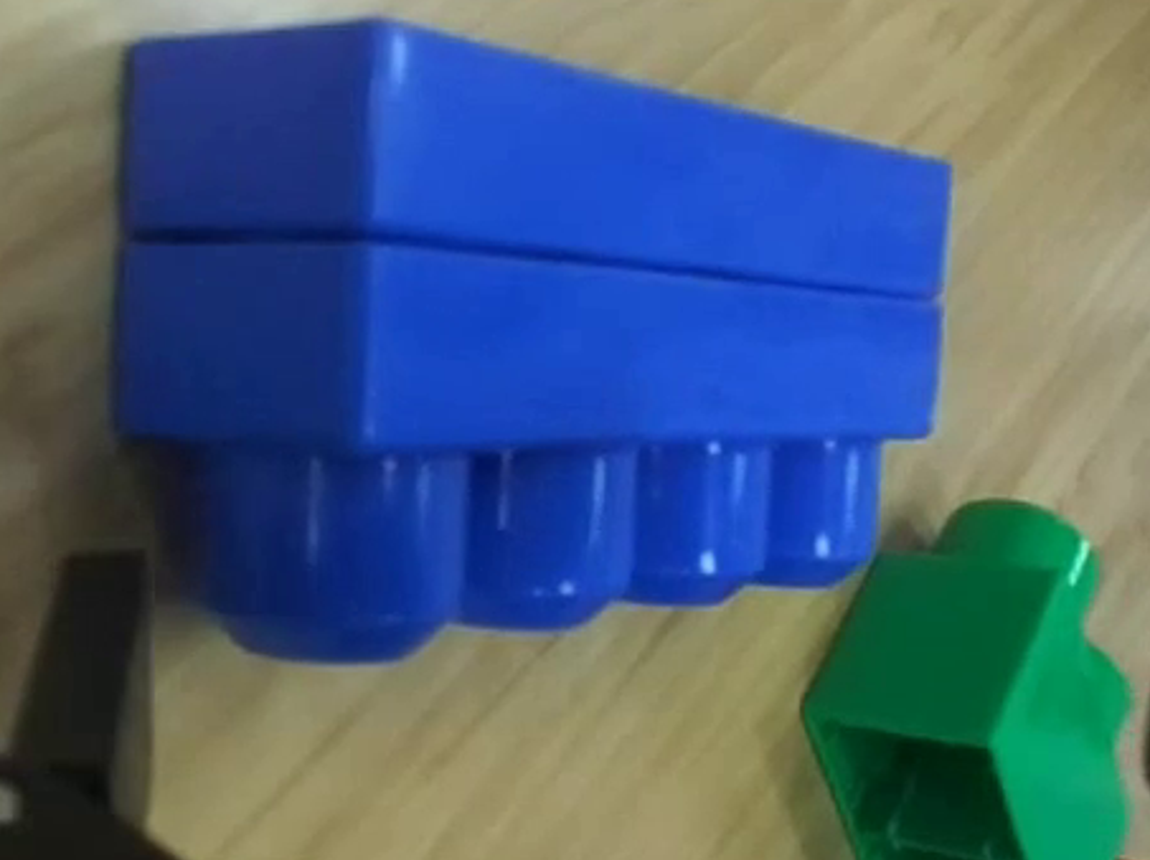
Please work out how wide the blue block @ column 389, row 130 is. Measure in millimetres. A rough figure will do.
19

